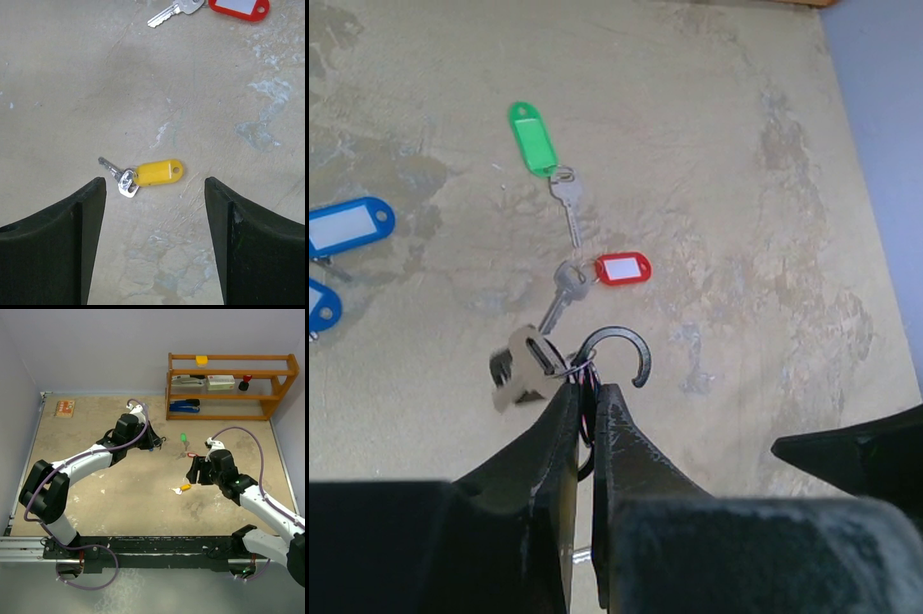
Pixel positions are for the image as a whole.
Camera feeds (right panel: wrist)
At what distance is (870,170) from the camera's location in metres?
0.593

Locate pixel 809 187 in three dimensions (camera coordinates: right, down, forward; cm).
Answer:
(19.7, -12.2, 50.4)

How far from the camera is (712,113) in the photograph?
425 millimetres

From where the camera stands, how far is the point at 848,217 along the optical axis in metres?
0.545

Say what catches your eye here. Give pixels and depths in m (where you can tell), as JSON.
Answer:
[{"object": "red-tag key", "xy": [599, 273], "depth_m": 0.331}, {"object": "dark keyring", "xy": [631, 338]}, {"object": "green-tag key", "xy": [538, 144], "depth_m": 0.314}]

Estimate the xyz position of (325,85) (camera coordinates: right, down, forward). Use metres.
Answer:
(-0.145, -0.111, 0.248)

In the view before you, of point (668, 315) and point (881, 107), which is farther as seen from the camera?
point (881, 107)

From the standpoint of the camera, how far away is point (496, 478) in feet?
0.253

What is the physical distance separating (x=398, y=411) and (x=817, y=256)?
0.413 m

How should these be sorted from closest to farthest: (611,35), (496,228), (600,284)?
(496,228) < (600,284) < (611,35)

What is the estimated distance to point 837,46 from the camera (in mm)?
570

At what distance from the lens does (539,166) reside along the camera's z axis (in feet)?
1.027

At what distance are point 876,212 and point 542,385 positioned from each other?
583 millimetres

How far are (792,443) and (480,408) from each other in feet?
0.615

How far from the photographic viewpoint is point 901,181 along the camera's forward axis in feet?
1.879

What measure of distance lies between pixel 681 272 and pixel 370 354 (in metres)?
0.225

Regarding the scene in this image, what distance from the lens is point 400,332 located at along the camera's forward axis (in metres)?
0.257

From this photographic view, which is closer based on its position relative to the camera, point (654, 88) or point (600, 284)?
point (600, 284)
